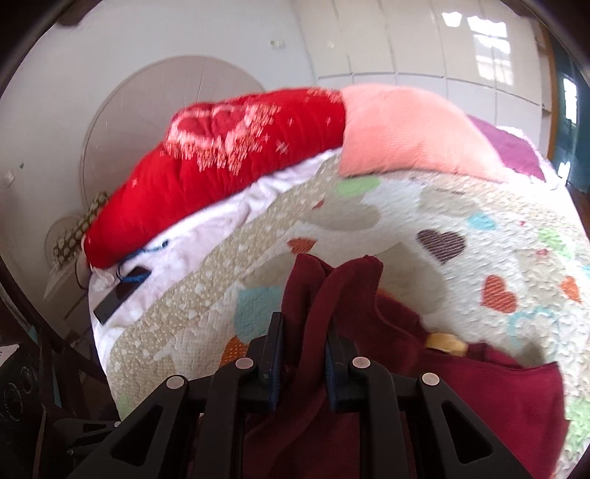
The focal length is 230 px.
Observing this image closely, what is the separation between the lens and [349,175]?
0.448 m

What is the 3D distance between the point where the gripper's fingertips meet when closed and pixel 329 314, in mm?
33

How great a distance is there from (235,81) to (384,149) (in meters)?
1.478

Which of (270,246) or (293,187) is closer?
(270,246)

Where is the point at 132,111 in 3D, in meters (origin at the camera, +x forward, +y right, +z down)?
(0.835, -0.946, -0.861)

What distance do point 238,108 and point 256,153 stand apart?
0.226m

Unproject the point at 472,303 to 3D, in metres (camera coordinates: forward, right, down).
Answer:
(0.207, 0.210, 0.050)

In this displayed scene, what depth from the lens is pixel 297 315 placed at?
4.46 inches

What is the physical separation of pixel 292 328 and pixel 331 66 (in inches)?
93.74

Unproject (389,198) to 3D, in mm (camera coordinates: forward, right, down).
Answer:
(377, 168, -113)

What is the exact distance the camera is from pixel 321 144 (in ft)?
1.874

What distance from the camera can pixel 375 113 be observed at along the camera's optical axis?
40.4 centimetres

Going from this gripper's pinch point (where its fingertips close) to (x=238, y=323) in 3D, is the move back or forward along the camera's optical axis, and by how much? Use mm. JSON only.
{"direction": "forward", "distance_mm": 140}

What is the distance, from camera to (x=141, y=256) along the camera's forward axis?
0.448 m

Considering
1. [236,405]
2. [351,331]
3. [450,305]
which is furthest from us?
[450,305]

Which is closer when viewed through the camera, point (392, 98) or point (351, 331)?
point (351, 331)

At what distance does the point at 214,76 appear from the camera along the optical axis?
108.6cm

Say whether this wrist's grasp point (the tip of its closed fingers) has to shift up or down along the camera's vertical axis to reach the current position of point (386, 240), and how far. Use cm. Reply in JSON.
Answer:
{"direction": "up", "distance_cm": 6.7}

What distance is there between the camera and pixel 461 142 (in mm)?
333

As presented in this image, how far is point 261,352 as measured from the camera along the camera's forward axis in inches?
3.34

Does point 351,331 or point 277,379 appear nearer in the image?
point 277,379

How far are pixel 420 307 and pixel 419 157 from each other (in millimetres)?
331

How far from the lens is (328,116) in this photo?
545 millimetres

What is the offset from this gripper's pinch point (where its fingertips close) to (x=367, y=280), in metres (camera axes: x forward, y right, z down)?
(0.003, 0.042, -0.024)

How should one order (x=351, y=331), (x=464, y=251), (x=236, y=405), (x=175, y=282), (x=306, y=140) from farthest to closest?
1. (x=306, y=140)
2. (x=175, y=282)
3. (x=464, y=251)
4. (x=351, y=331)
5. (x=236, y=405)

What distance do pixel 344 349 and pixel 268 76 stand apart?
2.029 metres

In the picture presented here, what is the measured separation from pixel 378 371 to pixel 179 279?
371 millimetres
